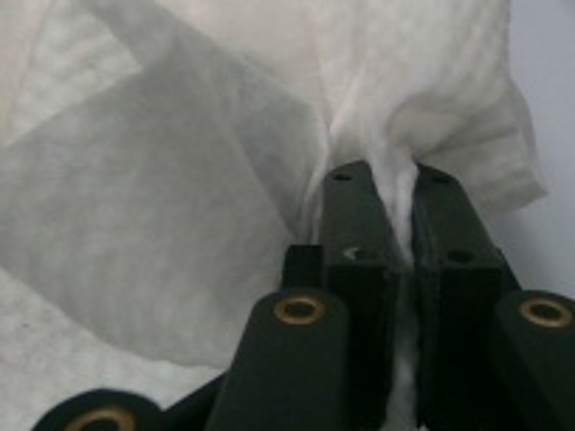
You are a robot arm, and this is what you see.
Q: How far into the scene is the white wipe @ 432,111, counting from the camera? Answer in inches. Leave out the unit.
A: 3.8
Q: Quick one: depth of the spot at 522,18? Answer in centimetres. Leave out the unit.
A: 24.6
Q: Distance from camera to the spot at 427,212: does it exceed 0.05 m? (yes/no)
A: yes
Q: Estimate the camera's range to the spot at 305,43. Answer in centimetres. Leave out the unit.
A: 11.5
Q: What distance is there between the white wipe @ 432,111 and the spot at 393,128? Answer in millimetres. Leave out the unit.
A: 7
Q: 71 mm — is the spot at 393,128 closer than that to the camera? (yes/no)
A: no
